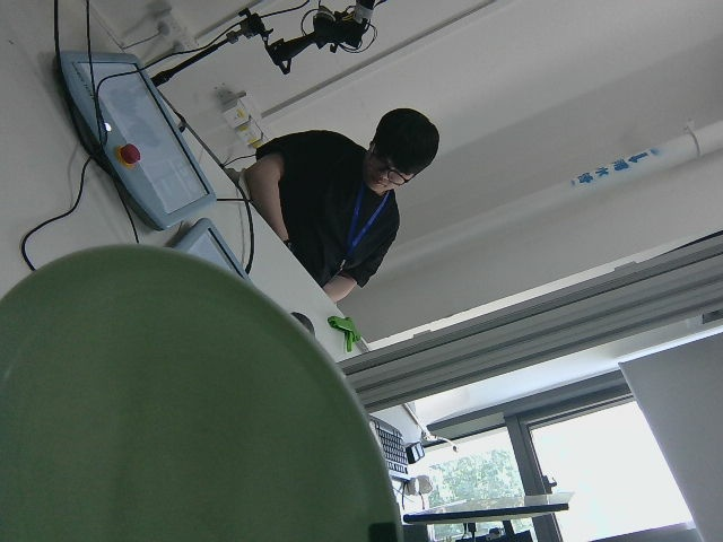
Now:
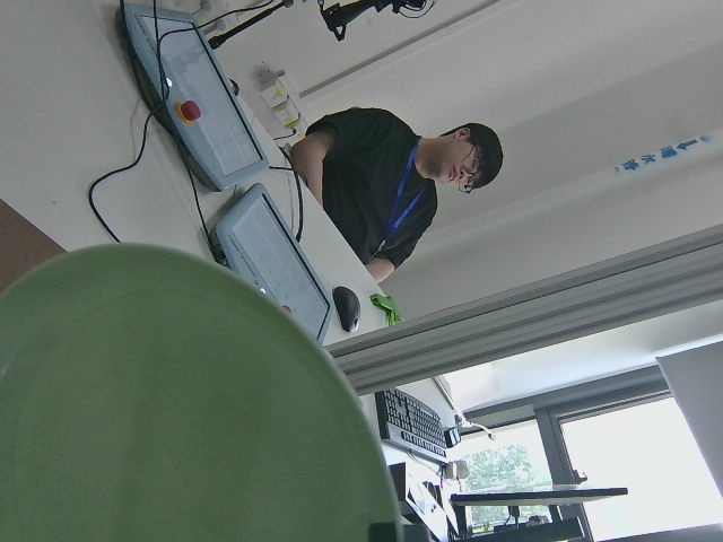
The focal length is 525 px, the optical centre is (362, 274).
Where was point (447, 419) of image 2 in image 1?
[411, 435]
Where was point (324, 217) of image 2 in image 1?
[278, 243]
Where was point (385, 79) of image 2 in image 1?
[346, 98]
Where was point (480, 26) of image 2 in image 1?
[436, 46]
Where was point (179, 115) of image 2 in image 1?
[118, 159]
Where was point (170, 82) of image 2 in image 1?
[108, 127]
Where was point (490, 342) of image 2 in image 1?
[399, 387]
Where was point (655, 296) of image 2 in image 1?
[544, 343]
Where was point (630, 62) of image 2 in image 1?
[582, 79]
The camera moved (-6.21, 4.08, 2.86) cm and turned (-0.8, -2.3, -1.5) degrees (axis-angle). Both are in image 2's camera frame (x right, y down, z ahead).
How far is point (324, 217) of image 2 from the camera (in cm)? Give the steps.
In image 1: (278, 243)
Lens distortion: small
Without the rotation = (278, 243) rotated by (0.8, 2.3, 1.5) degrees = (300, 234)
Parallax in x = 300 - 324 = -24 px
Pixels from centre = 300 - 362 = -62 px
Depth = (focal length * move right - pixels from centre * move ahead) / parallax = (525 * (-6.21) - (-62) * 2.86) / (-24) = (-3260.25 - (-177.32)) / (-24) = -3082.93 / (-24) = 128.5 cm
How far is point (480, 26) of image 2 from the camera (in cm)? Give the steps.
In image 1: (436, 46)
Lens distortion: small
Without the rotation = (436, 46) rotated by (0.8, 2.3, 1.5) degrees = (464, 38)
Parallax in x = 464 - 480 = -16 px
Pixels from centre = 464 - 362 = 102 px
Depth = (focal length * move right - pixels from centre * move ahead) / parallax = (525 * (-6.21) - 102 * 2.86) / (-16) = (-3260.25 - 291.72) / (-16) = -3551.97 / (-16) = 222.0 cm
